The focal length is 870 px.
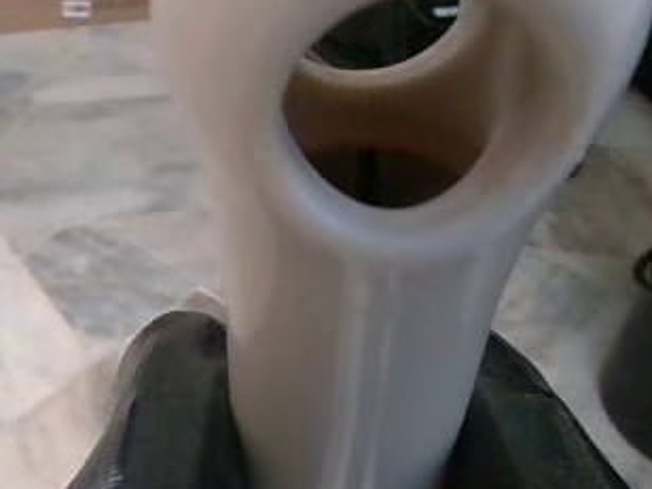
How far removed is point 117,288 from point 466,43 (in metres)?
1.100

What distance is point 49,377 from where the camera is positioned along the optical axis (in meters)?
1.001

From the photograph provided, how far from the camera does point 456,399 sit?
2.79 inches

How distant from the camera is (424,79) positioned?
0.063 meters

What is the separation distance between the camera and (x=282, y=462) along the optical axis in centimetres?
7.3

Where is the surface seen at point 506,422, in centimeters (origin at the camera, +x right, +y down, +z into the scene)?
(1.5, 1.5, 7.3)

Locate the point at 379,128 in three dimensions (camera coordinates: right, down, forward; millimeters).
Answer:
(4, -8, 64)

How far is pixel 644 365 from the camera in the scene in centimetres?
102.2

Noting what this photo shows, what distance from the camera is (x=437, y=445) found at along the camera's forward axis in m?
0.073

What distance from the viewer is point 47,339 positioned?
40.95 inches

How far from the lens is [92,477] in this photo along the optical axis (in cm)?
7.4

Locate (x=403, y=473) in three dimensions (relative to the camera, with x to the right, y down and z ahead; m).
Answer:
(0.007, 0.019, 0.072)

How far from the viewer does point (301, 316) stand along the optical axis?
0.063m
